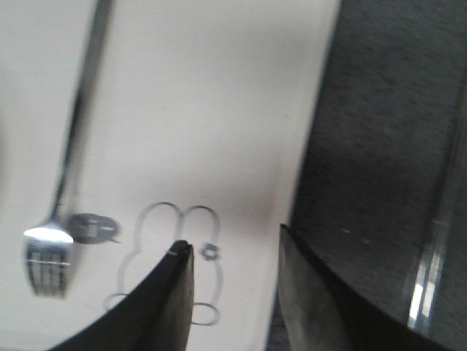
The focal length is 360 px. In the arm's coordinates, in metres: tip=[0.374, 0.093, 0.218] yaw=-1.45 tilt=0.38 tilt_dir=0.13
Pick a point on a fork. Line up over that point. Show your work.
Fork: pixel (49, 241)
Where the gripper would land: (239, 223)
Gap right in the image ≈ -0.104 m
Gap up in the image ≈ -0.005 m
Image right, in the arm's axes = (cos(yaw), sin(yaw)) = (cos(-1.45), sin(-1.45)) = (0.121, -0.993)
Image up, in the arm's axes = (-sin(yaw), cos(yaw)) = (0.993, 0.121)
Move = gap right · image right + gap up · image up = -0.104 · (0.121, -0.993) + (-0.005) · (0.993, 0.121) = (-0.018, 0.103) m
Target = tip + move = (0.374, 0.093) + (-0.018, 0.103) = (0.356, 0.196) m
Distance to move = √((-0.018)² + 0.103²) = 0.105 m
Lined up to begin with (within 0.02 m)? 0.105 ≥ 0.02, so no
